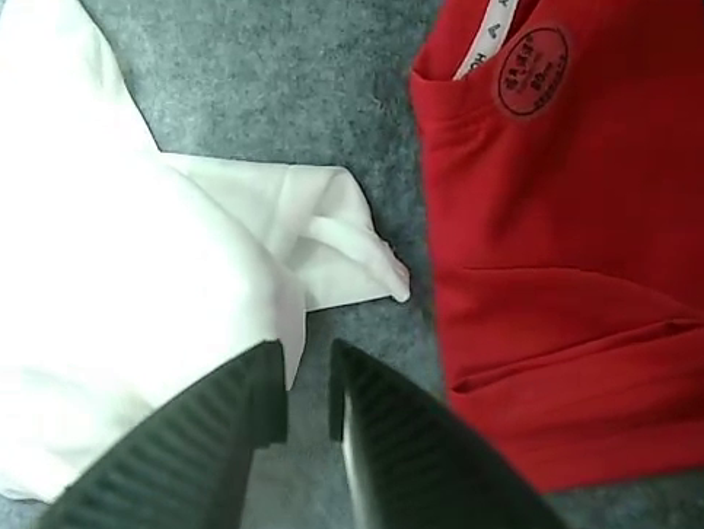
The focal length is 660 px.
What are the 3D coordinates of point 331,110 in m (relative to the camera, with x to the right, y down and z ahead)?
(-0.009, -0.064, 0.273)

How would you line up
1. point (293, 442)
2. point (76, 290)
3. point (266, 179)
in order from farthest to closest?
point (293, 442)
point (266, 179)
point (76, 290)

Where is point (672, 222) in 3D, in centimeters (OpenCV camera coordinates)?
(12.0, -1.6, 25.2)

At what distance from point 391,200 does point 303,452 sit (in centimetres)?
11.3

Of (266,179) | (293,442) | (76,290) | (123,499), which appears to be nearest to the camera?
(123,499)

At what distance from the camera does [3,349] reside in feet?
0.719

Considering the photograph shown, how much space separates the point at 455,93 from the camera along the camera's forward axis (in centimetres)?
24.0

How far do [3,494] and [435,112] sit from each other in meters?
0.246

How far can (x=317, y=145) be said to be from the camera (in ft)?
0.899

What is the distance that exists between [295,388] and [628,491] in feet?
0.460

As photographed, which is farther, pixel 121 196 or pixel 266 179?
pixel 266 179

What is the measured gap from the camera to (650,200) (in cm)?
25.2

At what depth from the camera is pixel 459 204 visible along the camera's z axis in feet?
0.818

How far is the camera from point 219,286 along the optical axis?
231 millimetres

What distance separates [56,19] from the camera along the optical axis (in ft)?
0.844

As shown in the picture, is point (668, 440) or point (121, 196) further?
point (668, 440)

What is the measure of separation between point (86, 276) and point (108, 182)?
0.113ft

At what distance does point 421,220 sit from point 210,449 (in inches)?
7.34

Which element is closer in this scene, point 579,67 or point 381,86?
point 579,67

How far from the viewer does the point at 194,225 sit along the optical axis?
0.758 feet

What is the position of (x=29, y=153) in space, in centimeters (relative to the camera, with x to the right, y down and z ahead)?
(-14.2, -4.9, 28.3)

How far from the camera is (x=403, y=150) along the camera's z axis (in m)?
0.271

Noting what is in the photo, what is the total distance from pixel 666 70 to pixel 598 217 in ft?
0.189
